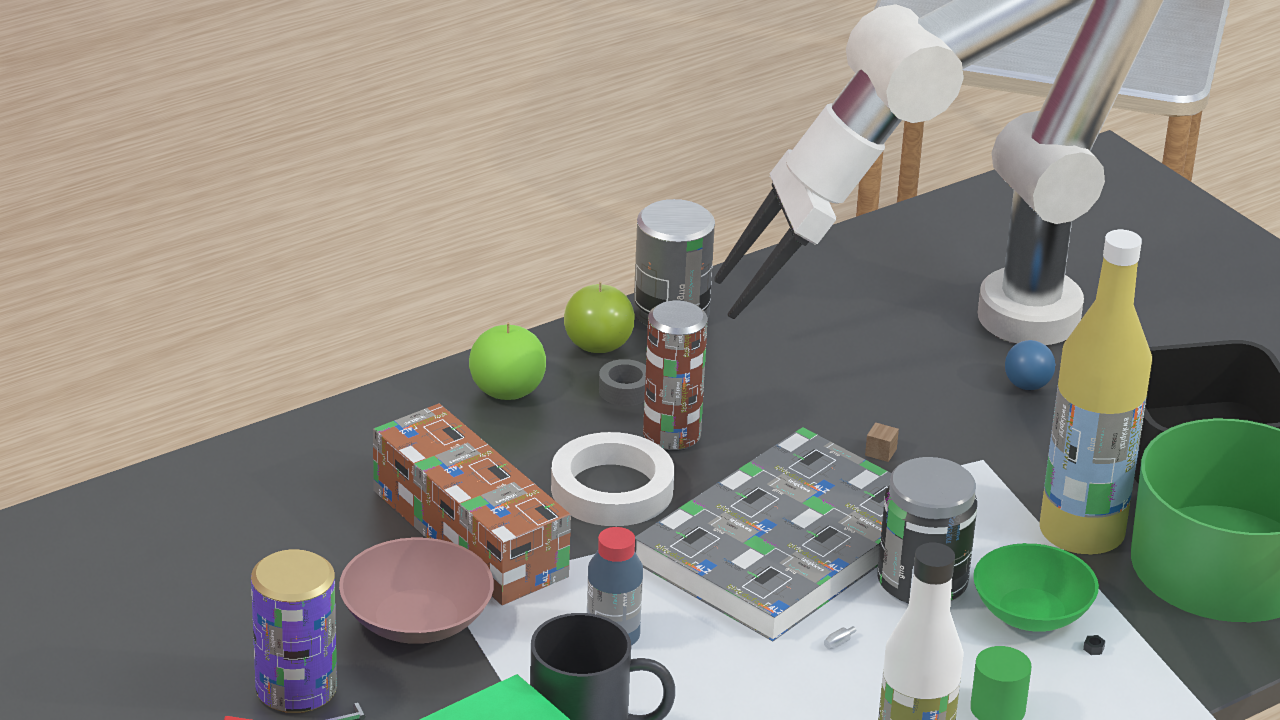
How much farther than the bottle @ (x=924, y=646) is the spot at pixel (x=758, y=430) from the camera? Tell me briefly. Approximately 0.51m.
From this vantage point, how far off is the ball @ (x=1030, y=365)? Answer in a sentence. It's about 2.96m away.
How far is the bowl @ (x=416, y=589) from me, looking through this camera? Tell me briefly. Roughly 2.70m from the viewpoint.
What's the depth to the jar @ (x=926, y=516)? Tell me briefly. Somewhere near 2.65m.
Depth estimate for the spot at pixel (x=25, y=546), please. Tell me briefly. About 2.73m from the camera.
